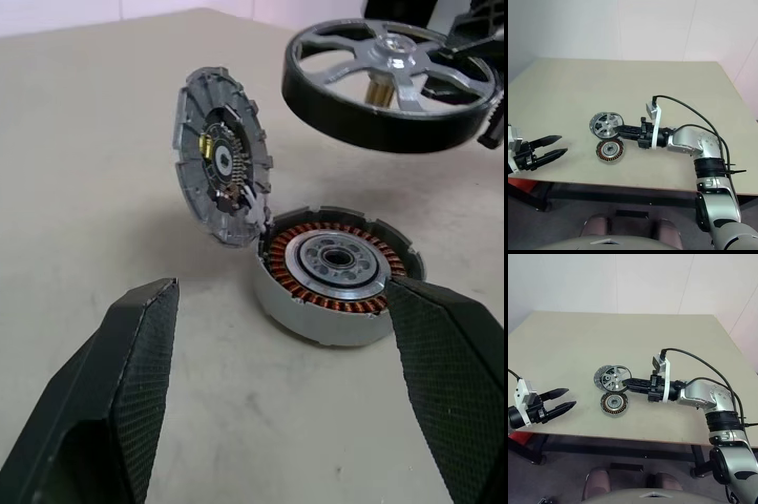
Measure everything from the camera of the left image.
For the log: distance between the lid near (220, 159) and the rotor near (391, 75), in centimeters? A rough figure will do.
Somewhere around 7 centimetres.
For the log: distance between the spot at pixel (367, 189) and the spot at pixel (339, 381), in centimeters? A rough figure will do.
Somewhere around 16 centimetres.
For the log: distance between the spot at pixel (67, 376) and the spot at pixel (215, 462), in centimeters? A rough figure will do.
Somewhere around 10 centimetres.
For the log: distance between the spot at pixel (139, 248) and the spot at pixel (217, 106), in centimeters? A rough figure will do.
Somewhere around 9 centimetres.
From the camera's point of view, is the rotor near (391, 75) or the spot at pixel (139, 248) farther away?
My answer is the spot at pixel (139, 248).
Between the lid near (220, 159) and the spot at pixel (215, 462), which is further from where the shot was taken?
That would be the lid near (220, 159).
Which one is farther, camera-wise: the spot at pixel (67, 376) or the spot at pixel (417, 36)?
The farther one is the spot at pixel (417, 36).
